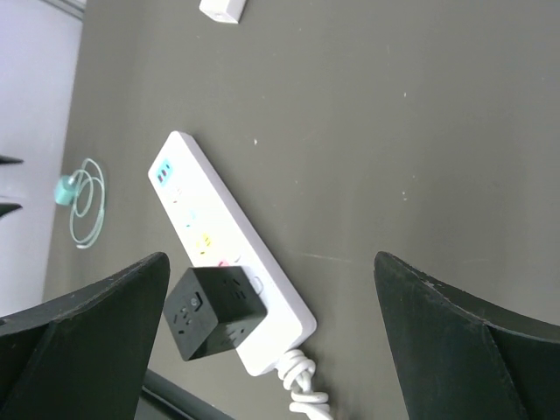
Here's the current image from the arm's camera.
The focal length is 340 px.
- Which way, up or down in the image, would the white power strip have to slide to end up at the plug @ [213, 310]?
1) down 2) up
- 1
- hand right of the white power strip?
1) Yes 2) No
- 1
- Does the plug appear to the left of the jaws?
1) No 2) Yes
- 2
